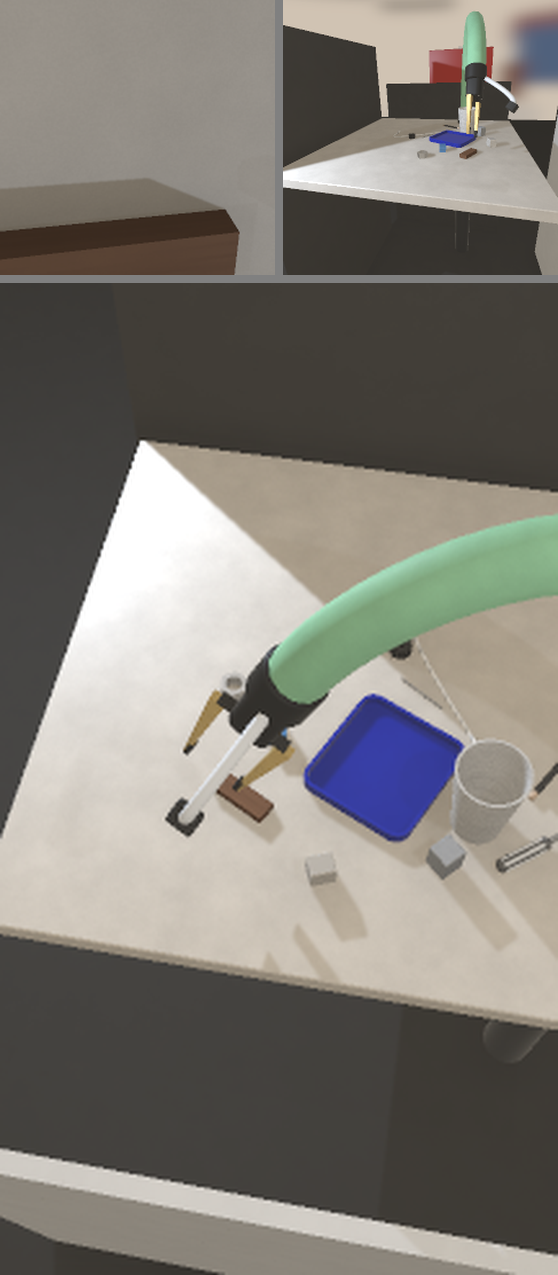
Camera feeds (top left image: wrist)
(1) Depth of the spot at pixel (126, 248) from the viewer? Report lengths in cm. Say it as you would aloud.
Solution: Eighteen centimetres.
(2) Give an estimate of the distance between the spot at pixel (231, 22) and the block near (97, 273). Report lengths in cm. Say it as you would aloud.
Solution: Eight centimetres.
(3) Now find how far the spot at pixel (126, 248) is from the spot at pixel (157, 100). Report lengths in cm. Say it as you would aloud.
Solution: Four centimetres.
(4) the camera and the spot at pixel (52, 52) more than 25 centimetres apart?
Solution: No.
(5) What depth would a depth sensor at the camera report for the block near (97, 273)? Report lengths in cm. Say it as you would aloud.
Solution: Eighteen centimetres.
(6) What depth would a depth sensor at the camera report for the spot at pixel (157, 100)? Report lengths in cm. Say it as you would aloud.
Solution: Seventeen centimetres.
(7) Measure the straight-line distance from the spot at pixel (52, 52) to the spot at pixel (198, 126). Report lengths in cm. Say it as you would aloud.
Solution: Four centimetres.
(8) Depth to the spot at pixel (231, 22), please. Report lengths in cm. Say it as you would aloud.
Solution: Seventeen centimetres.
